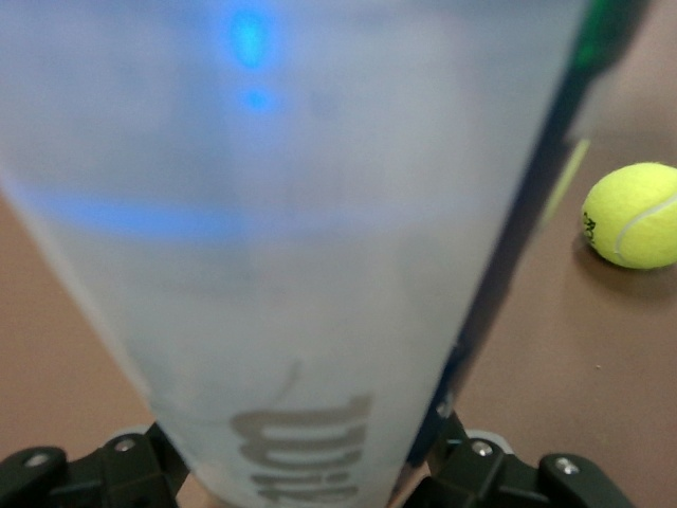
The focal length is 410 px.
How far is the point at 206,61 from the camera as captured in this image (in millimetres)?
68

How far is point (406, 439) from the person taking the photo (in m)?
0.087

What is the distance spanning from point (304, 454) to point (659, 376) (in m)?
0.241

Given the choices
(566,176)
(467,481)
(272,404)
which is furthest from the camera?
(566,176)

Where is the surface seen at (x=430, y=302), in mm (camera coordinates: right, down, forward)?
(19, 9, 88)

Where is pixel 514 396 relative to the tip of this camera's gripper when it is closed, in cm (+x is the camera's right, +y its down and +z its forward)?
(10.2, 1.1, 5.3)

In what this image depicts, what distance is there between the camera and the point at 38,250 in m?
0.281

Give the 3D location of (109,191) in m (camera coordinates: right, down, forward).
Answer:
(-0.044, -0.013, 0.077)

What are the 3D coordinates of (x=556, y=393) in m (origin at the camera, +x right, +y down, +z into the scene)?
(0.115, 0.072, 0.218)

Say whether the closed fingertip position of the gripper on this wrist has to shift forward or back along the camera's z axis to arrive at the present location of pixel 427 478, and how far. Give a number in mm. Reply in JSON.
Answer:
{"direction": "back", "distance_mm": 75}

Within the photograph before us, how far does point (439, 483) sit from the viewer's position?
0.291 feet

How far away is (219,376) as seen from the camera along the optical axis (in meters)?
0.071

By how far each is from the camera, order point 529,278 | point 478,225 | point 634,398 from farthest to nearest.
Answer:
point 529,278 > point 634,398 > point 478,225

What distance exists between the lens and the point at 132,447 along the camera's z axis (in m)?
0.108

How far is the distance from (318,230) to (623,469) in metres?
0.209

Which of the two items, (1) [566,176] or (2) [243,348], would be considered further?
(1) [566,176]

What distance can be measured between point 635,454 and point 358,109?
0.223 m

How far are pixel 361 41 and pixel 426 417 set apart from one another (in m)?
0.113

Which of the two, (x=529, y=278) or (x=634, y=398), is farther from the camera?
(x=529, y=278)

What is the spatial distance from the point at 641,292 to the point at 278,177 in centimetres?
28.9

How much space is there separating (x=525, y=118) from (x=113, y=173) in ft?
0.400

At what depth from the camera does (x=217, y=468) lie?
0.083 meters

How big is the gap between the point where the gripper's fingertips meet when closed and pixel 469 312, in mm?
135

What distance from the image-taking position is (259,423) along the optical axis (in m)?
0.071

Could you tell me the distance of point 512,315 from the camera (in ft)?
0.832

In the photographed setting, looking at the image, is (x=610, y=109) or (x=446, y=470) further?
(x=610, y=109)

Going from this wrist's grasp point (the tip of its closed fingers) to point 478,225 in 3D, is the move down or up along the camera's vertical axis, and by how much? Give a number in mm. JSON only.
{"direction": "up", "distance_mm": 73}
